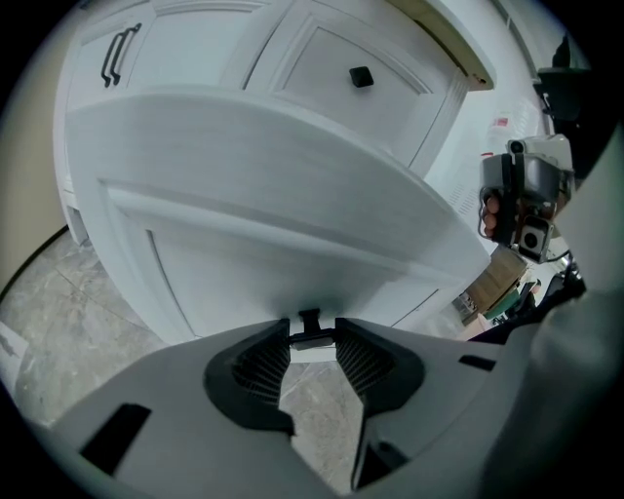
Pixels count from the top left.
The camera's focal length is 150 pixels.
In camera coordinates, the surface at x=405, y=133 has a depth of 18.5 cm.
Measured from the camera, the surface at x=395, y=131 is 18.4 cm away.
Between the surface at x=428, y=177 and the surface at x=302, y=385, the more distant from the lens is the surface at x=302, y=385.
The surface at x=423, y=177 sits 22.9 cm from the camera.
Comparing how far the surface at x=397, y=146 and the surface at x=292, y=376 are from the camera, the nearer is the surface at x=397, y=146.
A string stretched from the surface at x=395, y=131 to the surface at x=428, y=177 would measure 11.5 cm.
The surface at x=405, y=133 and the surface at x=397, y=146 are 2.9 cm apart.
